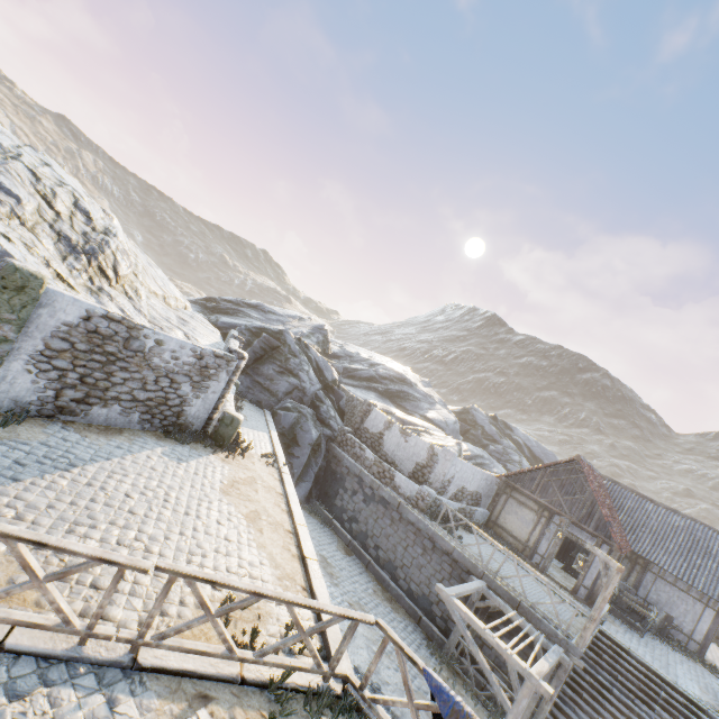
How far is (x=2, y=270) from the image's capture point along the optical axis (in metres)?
7.17

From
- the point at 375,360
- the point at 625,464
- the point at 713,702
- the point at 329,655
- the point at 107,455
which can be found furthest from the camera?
the point at 625,464

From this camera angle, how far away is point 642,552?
1922 cm

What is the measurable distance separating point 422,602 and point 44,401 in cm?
1492

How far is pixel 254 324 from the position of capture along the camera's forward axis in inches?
964

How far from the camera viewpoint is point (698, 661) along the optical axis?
55.6 feet

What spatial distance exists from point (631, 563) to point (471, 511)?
9672 millimetres

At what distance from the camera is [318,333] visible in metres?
30.4

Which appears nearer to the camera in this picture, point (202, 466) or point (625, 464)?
point (202, 466)

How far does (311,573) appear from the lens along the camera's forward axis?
7996mm

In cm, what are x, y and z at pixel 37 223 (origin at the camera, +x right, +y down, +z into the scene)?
(-1159, -492, 1295)

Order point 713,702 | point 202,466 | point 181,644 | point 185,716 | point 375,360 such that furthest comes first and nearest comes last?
point 375,360 → point 713,702 → point 202,466 → point 181,644 → point 185,716

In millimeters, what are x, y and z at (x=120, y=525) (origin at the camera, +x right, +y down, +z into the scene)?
(-4428, 3074, 6668)

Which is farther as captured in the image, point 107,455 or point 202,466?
point 202,466

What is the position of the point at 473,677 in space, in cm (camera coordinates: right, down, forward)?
(397, 1110, 1253)

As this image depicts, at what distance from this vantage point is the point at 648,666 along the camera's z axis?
1327 cm

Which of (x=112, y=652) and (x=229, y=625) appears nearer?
(x=112, y=652)

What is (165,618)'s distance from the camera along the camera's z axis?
536cm

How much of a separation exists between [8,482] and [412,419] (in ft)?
81.8

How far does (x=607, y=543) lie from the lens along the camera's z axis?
16719 millimetres

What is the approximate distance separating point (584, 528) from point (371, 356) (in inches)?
939

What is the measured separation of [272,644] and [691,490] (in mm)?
98562

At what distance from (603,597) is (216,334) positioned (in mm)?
21056
